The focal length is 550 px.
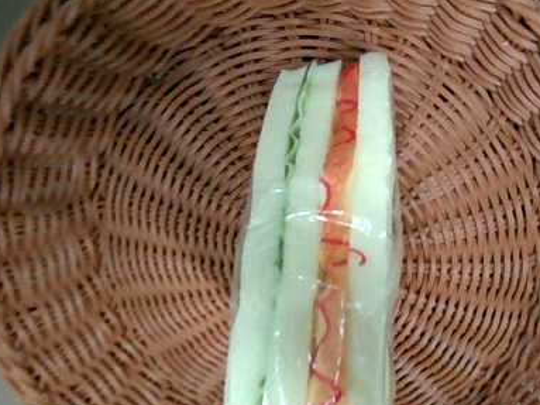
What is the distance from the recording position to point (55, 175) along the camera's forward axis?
26.1 centimetres

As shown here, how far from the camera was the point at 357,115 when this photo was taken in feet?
0.654

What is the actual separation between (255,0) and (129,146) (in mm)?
90

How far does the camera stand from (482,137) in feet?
0.752

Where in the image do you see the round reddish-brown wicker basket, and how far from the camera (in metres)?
[59, 206], 0.269 metres

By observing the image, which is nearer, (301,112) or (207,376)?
(301,112)

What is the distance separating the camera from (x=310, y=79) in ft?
0.708

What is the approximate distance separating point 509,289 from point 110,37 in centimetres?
20.4

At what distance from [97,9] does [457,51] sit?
5.50 inches

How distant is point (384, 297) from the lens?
17.1 cm

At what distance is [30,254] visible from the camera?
265 mm

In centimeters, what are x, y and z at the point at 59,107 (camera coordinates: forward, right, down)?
(24.4, -8.7, -3.9)

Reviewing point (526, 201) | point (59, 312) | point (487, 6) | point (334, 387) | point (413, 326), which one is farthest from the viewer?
point (59, 312)

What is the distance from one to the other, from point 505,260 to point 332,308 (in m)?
0.115

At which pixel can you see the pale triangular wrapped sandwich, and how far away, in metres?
(313, 264), 0.173 metres

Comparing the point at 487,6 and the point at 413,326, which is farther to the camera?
the point at 413,326

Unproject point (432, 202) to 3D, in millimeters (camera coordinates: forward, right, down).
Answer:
(238, 73, 0)

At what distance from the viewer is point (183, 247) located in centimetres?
27.4

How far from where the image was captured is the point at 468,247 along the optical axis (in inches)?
9.39
